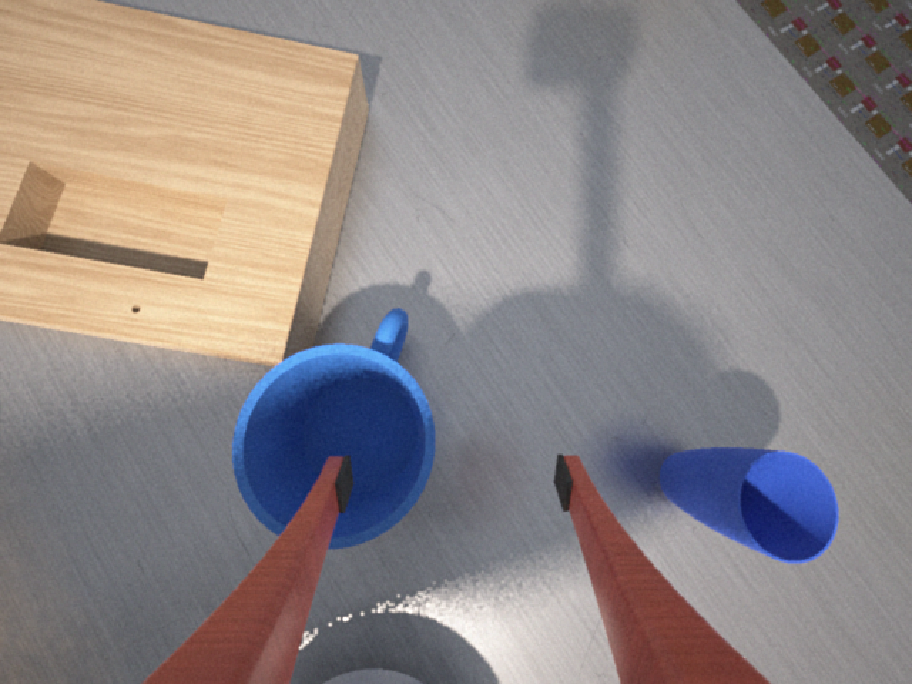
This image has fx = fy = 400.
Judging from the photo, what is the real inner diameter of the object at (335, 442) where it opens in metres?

0.08

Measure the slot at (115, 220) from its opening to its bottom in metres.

0.02

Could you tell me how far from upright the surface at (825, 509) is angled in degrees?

0

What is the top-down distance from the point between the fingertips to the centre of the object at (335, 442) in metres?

0.05

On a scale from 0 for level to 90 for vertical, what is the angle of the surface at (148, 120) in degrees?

0

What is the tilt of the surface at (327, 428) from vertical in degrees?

90

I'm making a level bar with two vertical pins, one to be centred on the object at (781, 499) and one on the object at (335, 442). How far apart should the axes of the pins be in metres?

0.21

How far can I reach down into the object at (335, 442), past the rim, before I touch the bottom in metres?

0.07

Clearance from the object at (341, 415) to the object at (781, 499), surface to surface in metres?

0.14

